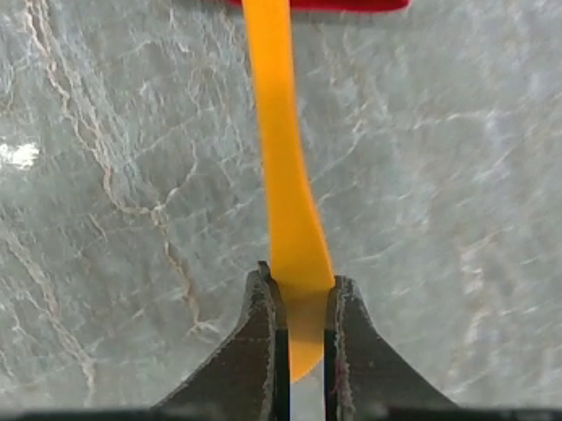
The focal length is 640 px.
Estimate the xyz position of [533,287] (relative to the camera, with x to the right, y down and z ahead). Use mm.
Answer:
(128, 39, 312)

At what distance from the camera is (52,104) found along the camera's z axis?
22.1cm

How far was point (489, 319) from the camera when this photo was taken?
0.309 metres

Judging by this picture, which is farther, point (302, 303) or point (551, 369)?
point (551, 369)

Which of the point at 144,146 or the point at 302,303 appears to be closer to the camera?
the point at 302,303

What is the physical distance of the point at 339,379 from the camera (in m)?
0.088

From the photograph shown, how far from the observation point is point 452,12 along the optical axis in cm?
25.7

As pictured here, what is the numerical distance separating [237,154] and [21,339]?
0.345ft

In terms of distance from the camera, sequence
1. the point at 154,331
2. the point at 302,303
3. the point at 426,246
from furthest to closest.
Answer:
the point at 426,246, the point at 154,331, the point at 302,303

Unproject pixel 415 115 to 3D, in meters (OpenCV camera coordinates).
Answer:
(0.057, -0.040, 0.265)

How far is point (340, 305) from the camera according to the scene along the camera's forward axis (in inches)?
4.81

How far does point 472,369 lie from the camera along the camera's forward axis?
31.5cm

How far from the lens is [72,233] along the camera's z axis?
23.5cm

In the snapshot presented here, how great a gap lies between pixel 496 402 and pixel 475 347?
3.9 centimetres

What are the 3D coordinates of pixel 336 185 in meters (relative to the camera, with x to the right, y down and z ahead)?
(0.023, -0.010, 0.263)

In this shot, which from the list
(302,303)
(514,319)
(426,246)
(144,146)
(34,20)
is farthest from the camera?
(514,319)

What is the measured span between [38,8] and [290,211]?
13.5 centimetres

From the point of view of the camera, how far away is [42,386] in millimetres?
248

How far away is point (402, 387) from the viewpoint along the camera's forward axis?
0.084m

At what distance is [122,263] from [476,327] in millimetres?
173

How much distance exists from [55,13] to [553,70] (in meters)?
0.209

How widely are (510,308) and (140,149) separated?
197 millimetres

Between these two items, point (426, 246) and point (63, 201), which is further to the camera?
point (426, 246)
